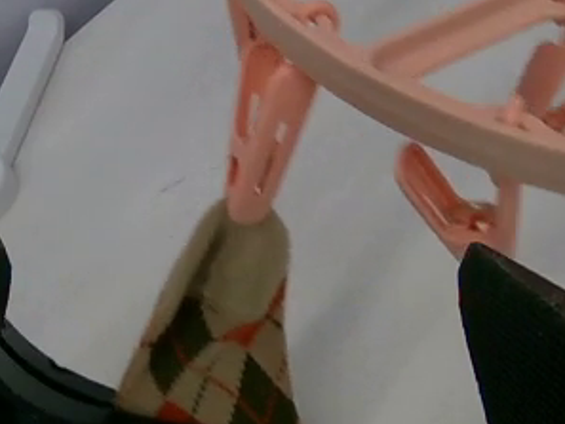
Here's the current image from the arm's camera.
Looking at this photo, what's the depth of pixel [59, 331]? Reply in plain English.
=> About 21.1 in from the camera.
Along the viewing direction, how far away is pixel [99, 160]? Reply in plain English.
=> The depth is 23.8 in.
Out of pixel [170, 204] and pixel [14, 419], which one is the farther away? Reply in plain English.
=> The more distant is pixel [170, 204].
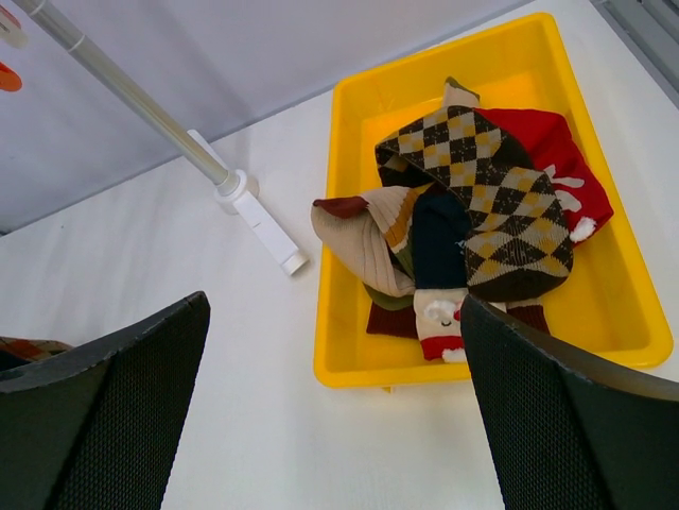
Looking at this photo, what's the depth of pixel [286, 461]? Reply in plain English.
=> About 14.6 in from the camera.
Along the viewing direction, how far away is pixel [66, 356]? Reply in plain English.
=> The depth is 3.5 in.
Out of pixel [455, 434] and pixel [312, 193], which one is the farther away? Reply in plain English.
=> The more distant is pixel [312, 193].
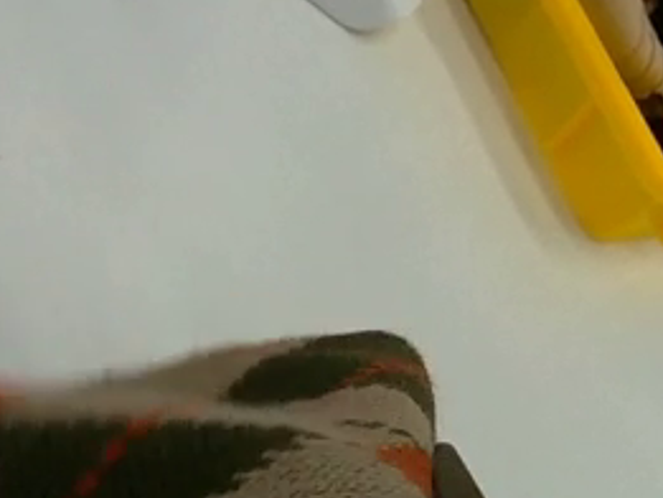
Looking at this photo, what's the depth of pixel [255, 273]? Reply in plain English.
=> About 14.7 in from the camera.
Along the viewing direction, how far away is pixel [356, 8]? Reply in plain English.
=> The depth is 18.6 in.
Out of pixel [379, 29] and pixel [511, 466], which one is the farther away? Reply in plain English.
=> The more distant is pixel [379, 29].
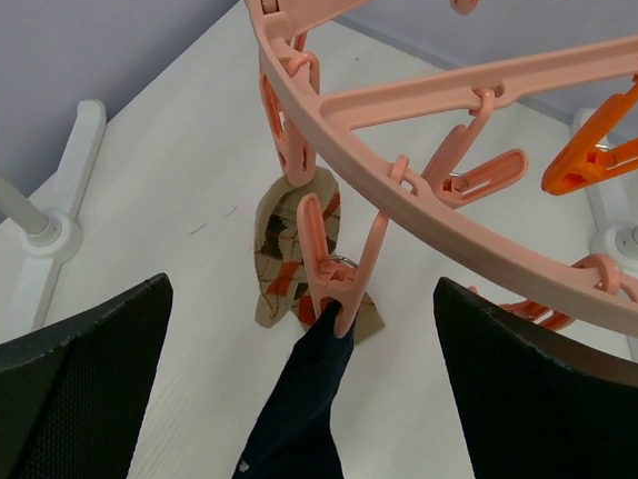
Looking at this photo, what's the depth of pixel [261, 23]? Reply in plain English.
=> About 6.1 in from the camera.
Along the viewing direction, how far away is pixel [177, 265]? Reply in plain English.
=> The depth is 18.5 in.
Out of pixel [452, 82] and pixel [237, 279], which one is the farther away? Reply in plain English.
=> The more distant is pixel [237, 279].
